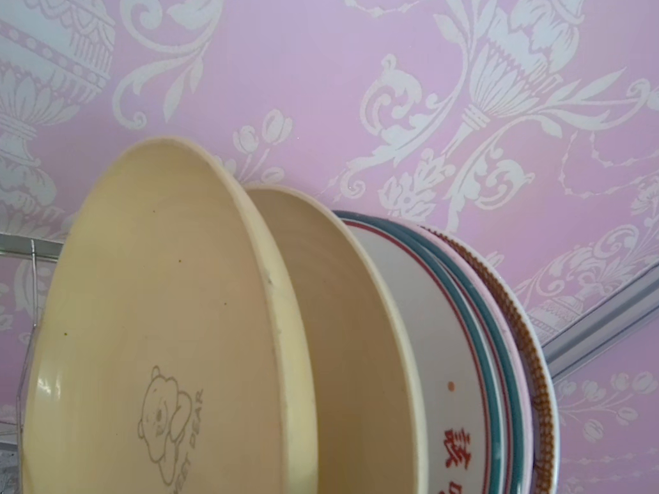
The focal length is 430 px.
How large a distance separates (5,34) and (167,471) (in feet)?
0.847

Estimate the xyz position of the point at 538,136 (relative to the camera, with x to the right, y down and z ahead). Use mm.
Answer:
(171, -84, 376)

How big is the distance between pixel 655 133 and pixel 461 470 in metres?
0.369

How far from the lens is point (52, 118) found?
0.942 ft

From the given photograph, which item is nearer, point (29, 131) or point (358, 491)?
point (358, 491)

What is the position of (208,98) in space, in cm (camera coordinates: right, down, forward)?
(-8.5, -9.5, 30.2)

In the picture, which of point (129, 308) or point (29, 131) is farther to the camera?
point (29, 131)

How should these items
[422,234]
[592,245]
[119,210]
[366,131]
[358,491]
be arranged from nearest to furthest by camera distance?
[358,491]
[119,210]
[422,234]
[366,131]
[592,245]

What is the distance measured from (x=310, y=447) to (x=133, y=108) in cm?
27.8

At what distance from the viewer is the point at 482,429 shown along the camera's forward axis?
160 mm

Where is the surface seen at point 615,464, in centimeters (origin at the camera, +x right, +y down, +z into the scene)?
(32.0, 23.1, 48.7)

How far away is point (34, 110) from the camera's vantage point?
11.11 inches

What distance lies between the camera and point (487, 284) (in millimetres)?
200

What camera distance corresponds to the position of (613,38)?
33.9cm

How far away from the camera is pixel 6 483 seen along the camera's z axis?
402 mm

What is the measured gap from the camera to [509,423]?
0.166m

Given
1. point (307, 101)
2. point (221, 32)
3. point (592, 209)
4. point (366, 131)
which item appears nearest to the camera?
point (221, 32)

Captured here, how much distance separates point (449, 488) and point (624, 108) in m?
0.345

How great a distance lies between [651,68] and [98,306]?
16.53 inches

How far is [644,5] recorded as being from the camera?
1.076 ft

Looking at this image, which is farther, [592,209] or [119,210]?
[592,209]

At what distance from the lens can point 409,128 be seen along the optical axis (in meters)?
0.347

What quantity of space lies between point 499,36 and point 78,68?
0.926 feet
